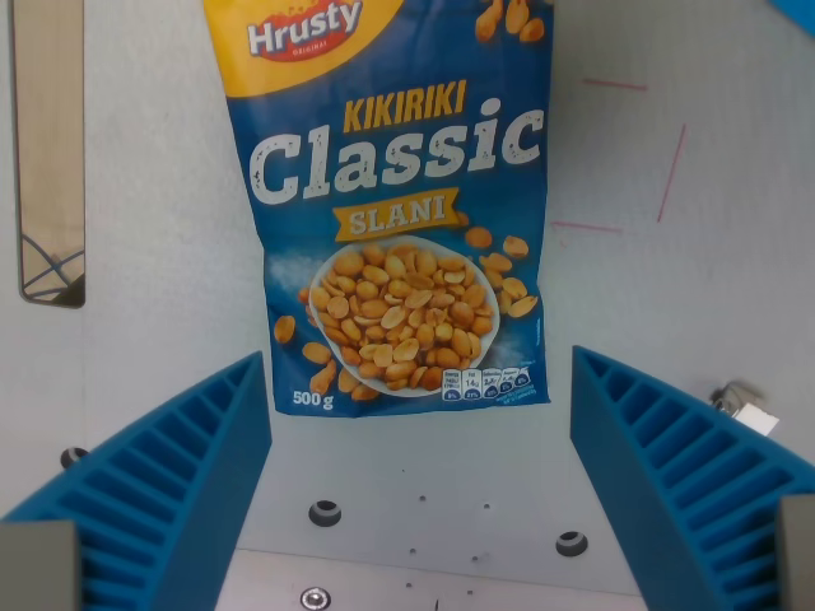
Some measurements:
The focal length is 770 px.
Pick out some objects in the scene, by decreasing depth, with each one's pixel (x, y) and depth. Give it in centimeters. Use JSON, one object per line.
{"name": "small metal latch", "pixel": [740, 400], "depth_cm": 39.4}
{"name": "blue peanut bag", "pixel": [391, 153], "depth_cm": 31.8}

